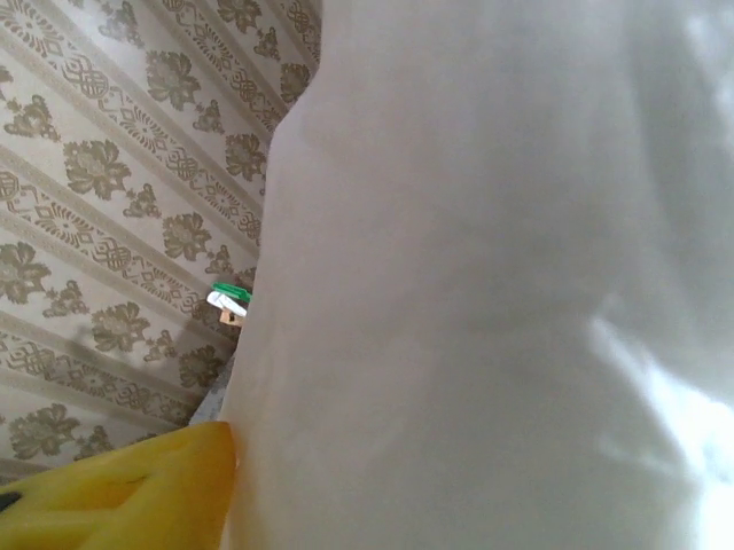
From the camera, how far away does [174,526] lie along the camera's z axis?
0.208 ft

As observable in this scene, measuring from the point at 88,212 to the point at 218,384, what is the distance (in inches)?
11.52

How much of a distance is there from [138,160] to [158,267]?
0.136 metres

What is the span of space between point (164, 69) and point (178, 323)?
326 mm

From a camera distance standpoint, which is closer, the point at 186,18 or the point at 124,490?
the point at 124,490

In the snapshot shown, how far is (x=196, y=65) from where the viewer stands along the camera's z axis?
1.824 ft

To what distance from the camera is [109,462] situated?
0.074 metres

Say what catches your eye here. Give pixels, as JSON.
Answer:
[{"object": "bag", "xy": [482, 288]}]

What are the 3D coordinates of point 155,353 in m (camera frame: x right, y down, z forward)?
(-0.291, 0.105, 0.601)

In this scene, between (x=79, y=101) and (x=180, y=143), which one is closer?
(x=79, y=101)

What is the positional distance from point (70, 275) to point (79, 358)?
0.338 ft

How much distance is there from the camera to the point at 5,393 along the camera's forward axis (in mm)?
482

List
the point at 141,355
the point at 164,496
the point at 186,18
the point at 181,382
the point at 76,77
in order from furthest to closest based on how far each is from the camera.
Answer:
the point at 181,382
the point at 141,355
the point at 186,18
the point at 76,77
the point at 164,496

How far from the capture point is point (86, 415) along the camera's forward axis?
55.1 centimetres

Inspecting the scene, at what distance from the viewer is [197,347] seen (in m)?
0.649

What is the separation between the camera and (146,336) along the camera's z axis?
58.7 cm

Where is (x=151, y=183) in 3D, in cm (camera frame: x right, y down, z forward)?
(-27.1, -11.4, 54.9)

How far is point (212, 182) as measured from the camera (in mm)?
610
